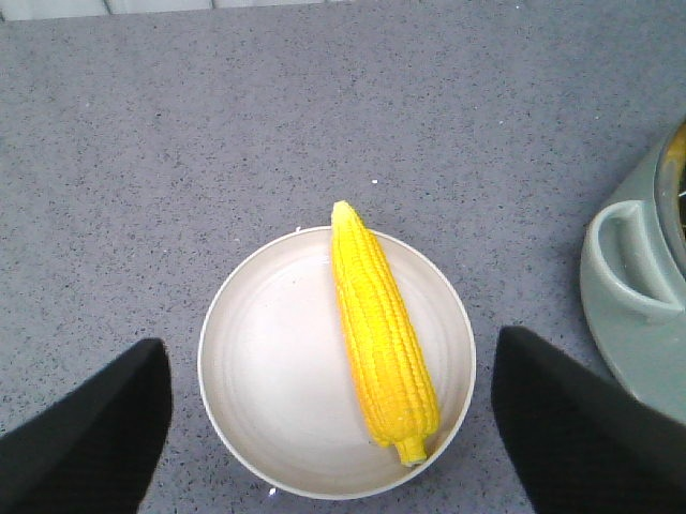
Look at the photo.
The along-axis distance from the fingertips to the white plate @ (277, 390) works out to 0.214 metres.
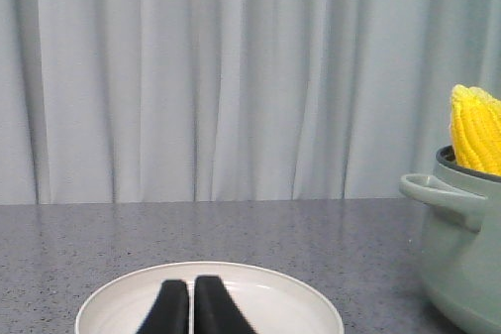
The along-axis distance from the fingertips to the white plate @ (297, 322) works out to 0.218 metres.
